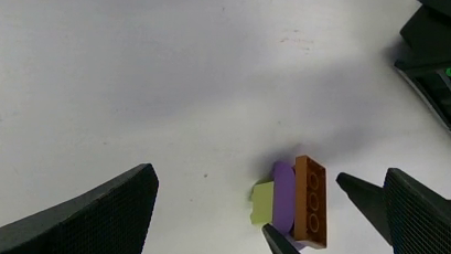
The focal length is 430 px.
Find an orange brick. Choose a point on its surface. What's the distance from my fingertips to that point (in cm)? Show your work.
Where the fingertips would meet: pixel (268, 172), depth ≈ 14.9 cm
Orange brick: pixel (310, 218), depth ≈ 30.2 cm
Ahead = object depth - fingertip depth = 30.2 - 14.9 = 15.3 cm
Right of the fingertips ≈ 2.3 cm
Down from the fingertips ≈ 5.0 cm
Distance = √(ahead² + right² + down²) = √(15.3² + 2.3² + 5.0²) = 16.3 cm
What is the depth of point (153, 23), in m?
0.23
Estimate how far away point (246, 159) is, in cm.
32.1
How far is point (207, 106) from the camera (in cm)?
27.6
